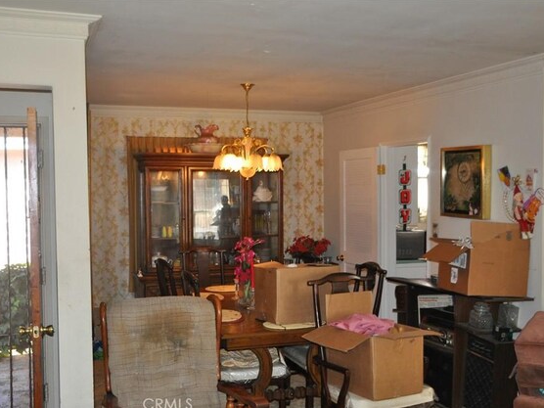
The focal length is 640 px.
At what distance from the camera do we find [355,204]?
20.3 ft

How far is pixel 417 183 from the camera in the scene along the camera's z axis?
232 inches

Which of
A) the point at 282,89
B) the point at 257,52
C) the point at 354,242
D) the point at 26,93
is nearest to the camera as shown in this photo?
the point at 26,93

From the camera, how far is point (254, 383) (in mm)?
3647

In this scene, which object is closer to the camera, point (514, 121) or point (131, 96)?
point (514, 121)

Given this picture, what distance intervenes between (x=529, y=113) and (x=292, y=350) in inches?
86.5

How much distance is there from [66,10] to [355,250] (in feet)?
13.0

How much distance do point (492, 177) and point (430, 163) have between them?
28.4 inches

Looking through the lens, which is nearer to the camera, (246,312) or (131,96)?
(246,312)

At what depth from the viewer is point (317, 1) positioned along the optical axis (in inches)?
111

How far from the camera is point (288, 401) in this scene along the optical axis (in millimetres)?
4201

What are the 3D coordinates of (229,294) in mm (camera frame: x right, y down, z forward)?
(-316, 669, 4717)

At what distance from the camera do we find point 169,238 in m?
6.28

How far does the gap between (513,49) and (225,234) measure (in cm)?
349

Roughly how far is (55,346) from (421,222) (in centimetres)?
445

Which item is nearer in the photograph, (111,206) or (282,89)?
(282,89)

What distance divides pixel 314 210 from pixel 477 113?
8.92ft

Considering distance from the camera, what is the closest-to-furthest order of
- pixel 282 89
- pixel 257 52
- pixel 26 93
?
pixel 26 93 < pixel 257 52 < pixel 282 89

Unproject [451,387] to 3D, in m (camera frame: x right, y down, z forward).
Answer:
(1.23, 1.26, 4.36)

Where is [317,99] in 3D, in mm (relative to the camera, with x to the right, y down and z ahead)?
(420, -967, 5873)

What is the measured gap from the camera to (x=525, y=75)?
4.17m

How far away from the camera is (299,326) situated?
3.61 meters

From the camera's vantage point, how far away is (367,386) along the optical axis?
10.3ft
